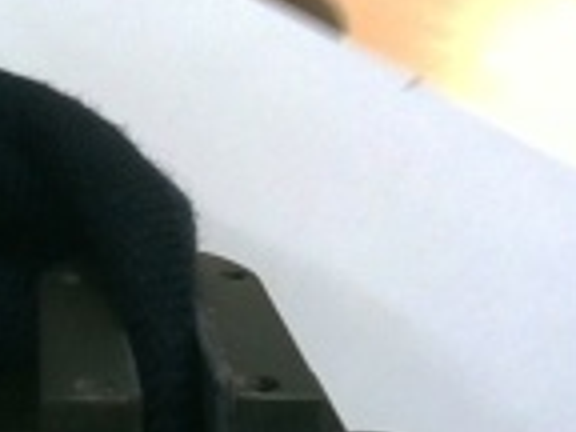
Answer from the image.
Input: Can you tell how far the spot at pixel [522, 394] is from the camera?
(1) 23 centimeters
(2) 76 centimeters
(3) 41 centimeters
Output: 1
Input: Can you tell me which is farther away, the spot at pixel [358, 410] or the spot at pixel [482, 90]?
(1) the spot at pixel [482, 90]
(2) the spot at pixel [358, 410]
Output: 1
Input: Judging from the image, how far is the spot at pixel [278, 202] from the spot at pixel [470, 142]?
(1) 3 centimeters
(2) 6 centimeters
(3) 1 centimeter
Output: 2
